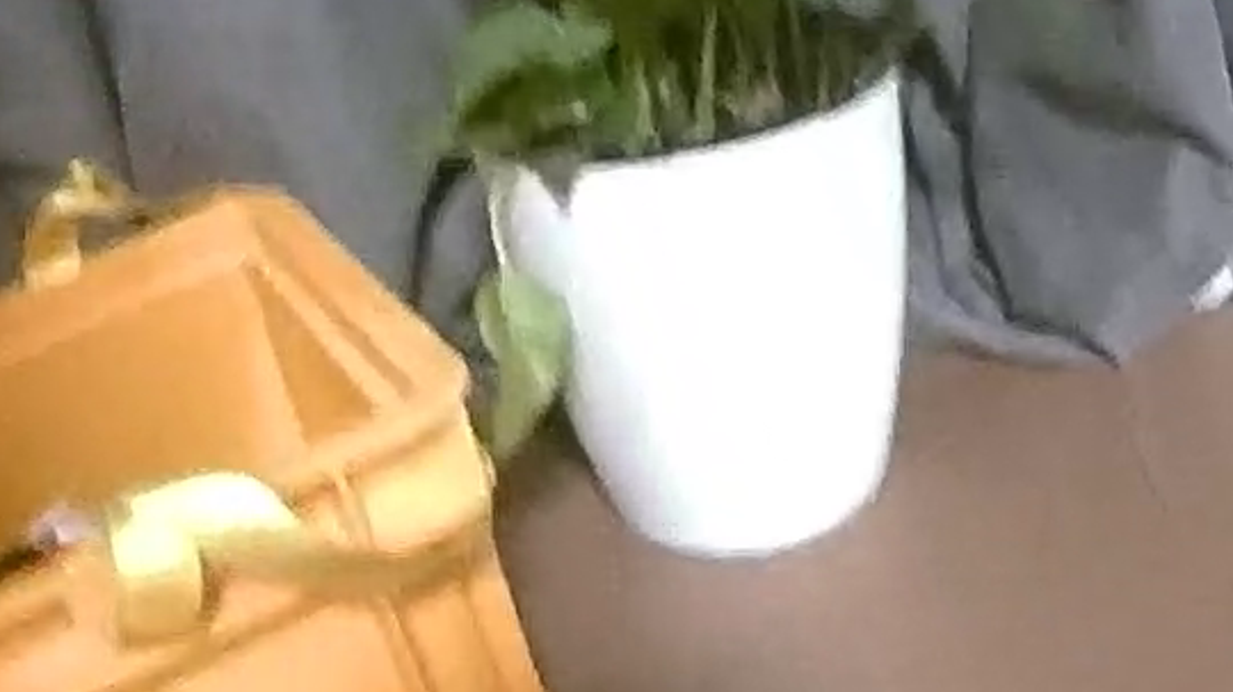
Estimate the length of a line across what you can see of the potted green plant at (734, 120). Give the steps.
Actual size ≈ 13.4 cm
Edge pixels: (452, 110), (899, 127)
Size in the image = sqrt((899 - 452)^2 + (127 - 110)^2) = 447 px
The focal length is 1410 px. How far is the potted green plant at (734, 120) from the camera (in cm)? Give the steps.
Depth = focal length * actual size / size in the image = 1410 * 13.4 / 447 = 42.3 cm
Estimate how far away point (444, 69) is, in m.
0.511
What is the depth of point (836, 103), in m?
0.429
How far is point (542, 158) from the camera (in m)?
0.395
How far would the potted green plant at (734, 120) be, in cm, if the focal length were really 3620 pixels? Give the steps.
Depth = focal length * actual size / size in the image = 3620 * 13.4 / 447 = 108.5 cm
